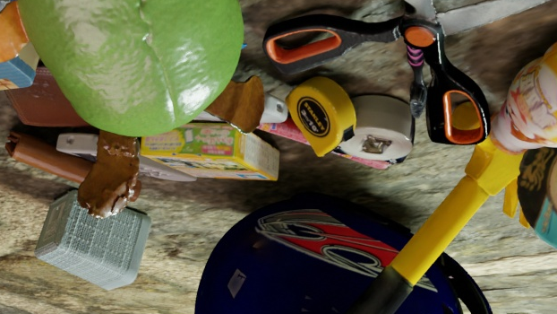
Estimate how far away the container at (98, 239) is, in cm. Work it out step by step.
Edge pixels: (43, 224), (142, 256)
True size across the line of sight ≈ 13.0 cm
Size in the image = sqrt((142 - 43)^2 + (256 - 224)^2) = 104 px
Focal length ≈ 820 px
Depth = focal length * true size / size in the image = 820 * 13.0 / 104 = 102.5 cm
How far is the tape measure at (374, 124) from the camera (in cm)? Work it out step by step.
Edge pixels: (335, 150), (411, 150)
True size across the line of sight ≈ 6.3 cm
Size in the image = 411 - 335 = 76 px
Depth = focal length * true size / size in the image = 820 * 6.3 / 76 = 68.0 cm
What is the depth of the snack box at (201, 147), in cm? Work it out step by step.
Edge pixels: (140, 147), (279, 152)
True size across the line of sight ≈ 12.5 cm
Size in the image = sqrt((279 - 140)^2 + (152 - 147)^2) = 139 px
Depth = focal length * true size / size in the image = 820 * 12.5 / 139 = 73.7 cm
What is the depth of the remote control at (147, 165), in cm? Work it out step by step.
Edge pixels: (58, 138), (195, 178)
True size across the line of sight ≈ 14.1 cm
Size in the image = sqrt((195 - 58)^2 + (178 - 138)^2) = 143 px
Depth = focal length * true size / size in the image = 820 * 14.1 / 143 = 80.9 cm
